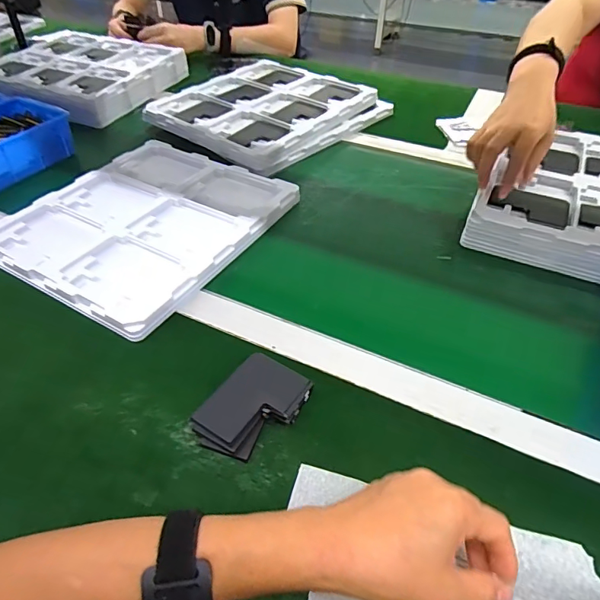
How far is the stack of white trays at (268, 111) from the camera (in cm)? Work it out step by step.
Edges: (143, 117), (392, 105)
True span ≈ 44.2 cm
Span in pixels = √((392 - 143)² + (117 - 105)²) = 249 px
Focal length ≈ 460 px
Distance from the camera = focal length × true span / span in pixels = 460 × 44.2 / 249 = 81.7 cm
